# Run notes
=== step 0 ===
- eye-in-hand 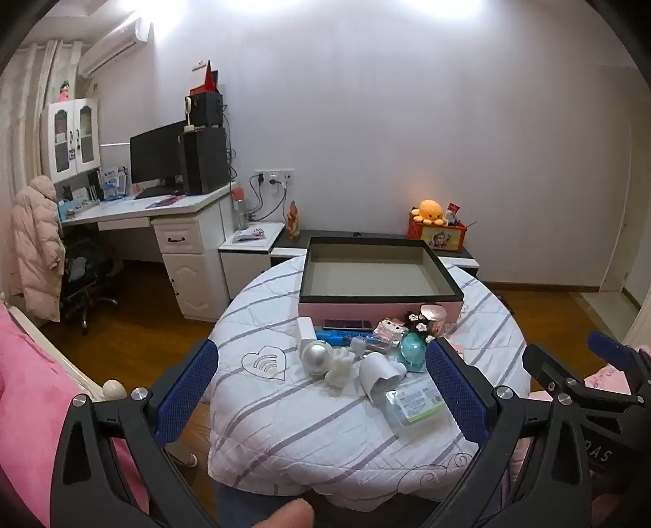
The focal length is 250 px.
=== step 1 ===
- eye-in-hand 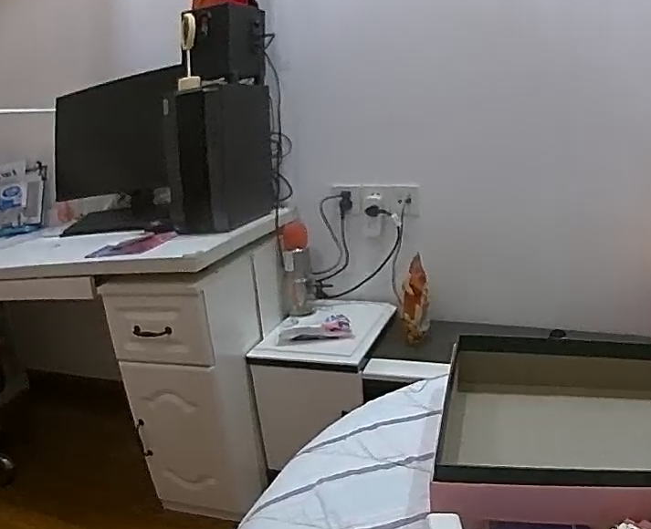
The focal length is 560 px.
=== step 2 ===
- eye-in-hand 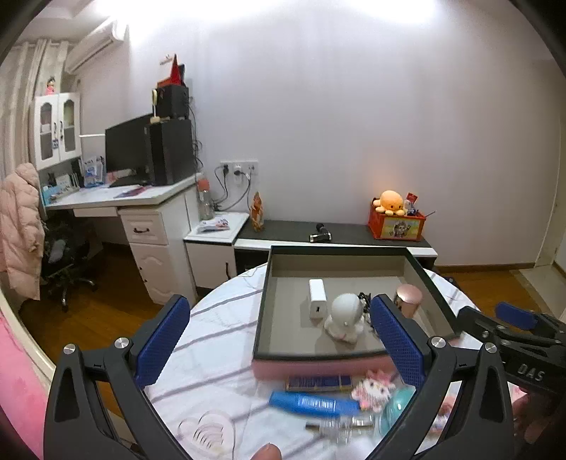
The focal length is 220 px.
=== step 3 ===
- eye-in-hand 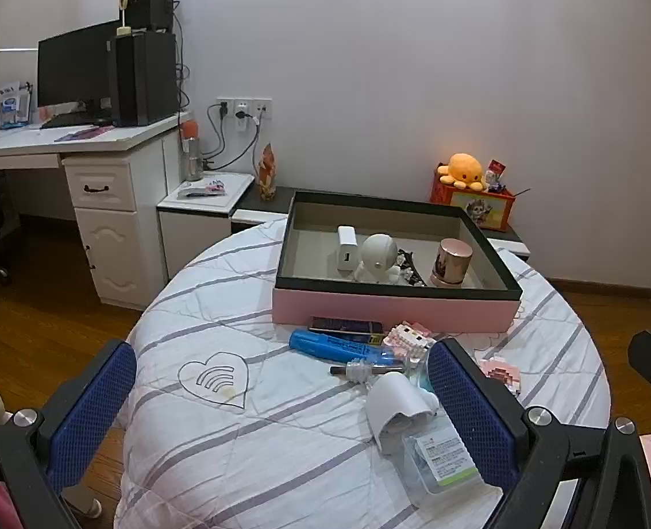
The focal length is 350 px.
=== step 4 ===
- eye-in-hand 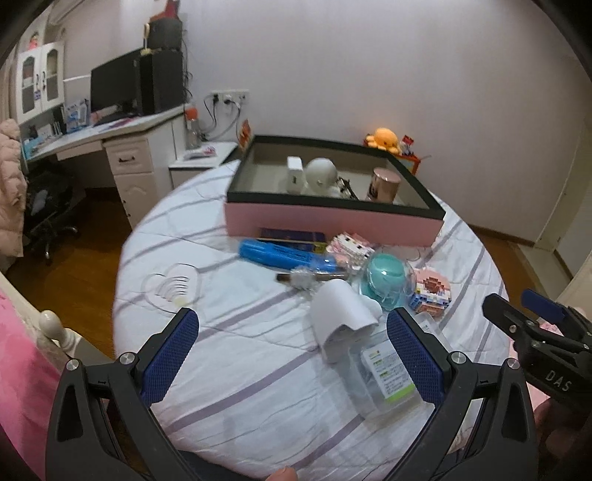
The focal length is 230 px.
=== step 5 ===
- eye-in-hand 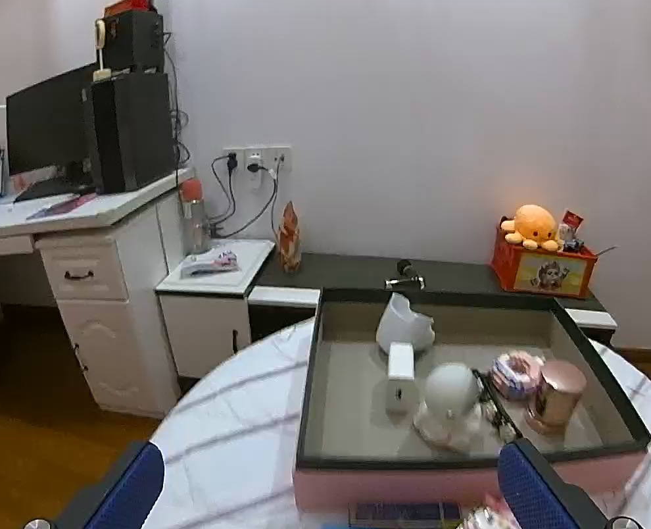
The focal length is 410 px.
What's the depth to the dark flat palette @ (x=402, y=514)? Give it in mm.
Approx. 234mm
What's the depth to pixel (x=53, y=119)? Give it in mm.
Approx. 1212mm
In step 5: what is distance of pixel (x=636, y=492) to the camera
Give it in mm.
Approx. 229mm
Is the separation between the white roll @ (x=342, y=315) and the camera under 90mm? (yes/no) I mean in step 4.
No
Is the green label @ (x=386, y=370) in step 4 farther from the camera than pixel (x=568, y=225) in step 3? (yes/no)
No
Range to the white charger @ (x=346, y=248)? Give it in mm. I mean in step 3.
Approx. 449mm
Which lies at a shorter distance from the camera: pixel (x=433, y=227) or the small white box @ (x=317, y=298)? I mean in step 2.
The small white box @ (x=317, y=298)
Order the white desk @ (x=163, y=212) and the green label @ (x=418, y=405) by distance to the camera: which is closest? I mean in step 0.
The green label
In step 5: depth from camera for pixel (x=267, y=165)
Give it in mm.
Approx. 1394mm
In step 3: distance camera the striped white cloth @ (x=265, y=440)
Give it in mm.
Approx. 253mm
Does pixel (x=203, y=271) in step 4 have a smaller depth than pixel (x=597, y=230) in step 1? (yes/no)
Yes
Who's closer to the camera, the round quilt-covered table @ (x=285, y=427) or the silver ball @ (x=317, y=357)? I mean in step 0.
The round quilt-covered table
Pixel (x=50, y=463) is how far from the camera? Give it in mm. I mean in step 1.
Approx. 1764mm
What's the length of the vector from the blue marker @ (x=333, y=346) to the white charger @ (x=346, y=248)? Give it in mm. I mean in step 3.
Approx. 150mm
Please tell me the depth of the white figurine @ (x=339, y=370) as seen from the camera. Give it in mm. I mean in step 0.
Approx. 291mm
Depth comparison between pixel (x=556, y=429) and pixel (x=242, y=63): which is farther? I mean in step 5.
Pixel (x=242, y=63)
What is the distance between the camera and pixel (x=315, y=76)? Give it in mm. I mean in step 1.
Approx. 1566mm
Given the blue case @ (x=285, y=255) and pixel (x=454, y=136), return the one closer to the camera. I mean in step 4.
The blue case @ (x=285, y=255)
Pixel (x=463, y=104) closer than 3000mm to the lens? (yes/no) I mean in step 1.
Yes
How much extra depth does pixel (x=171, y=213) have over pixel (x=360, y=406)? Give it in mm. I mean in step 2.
Approx. 859mm
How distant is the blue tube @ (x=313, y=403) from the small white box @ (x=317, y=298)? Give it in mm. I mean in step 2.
Approx. 152mm
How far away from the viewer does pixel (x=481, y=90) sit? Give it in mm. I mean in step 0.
Approx. 1036mm
